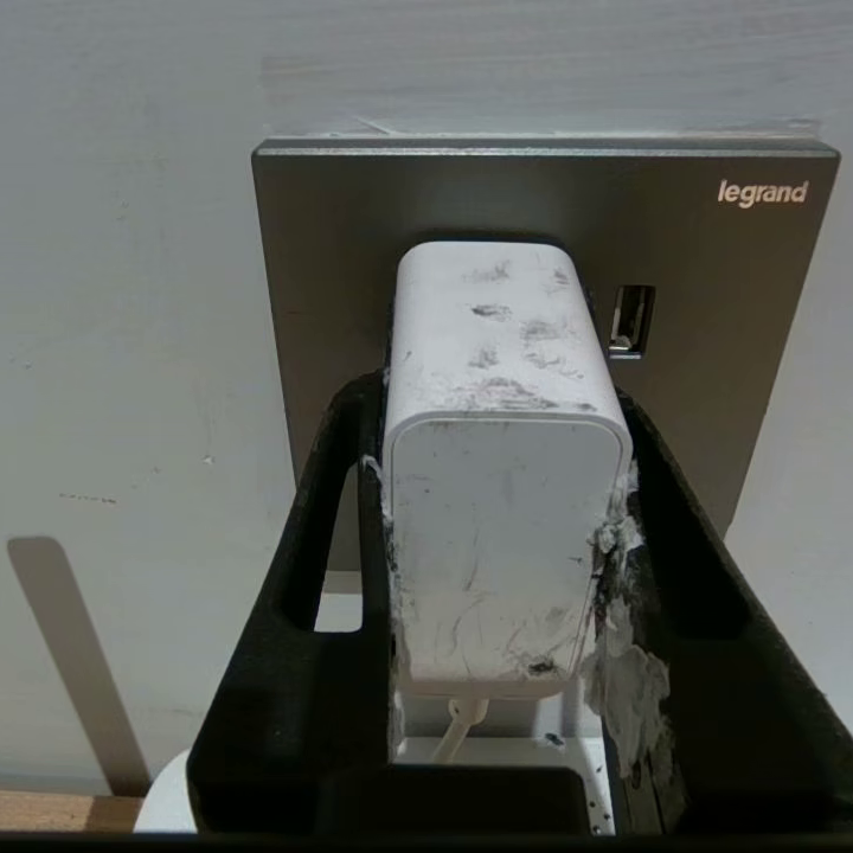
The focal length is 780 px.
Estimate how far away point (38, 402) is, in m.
0.15
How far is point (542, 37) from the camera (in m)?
0.12
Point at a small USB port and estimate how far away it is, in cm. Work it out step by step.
Location: (633, 297)
Edges: (624, 358), (637, 286)
Size in pixels = sqrt((637 - 624)^2 + (358 - 286)^2) = 73 px
True size: about 1.3 cm
Depth = focal length * true size / size in pixels = 780 * 1.3 / 73 = 13.9 cm
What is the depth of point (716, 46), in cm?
11.5
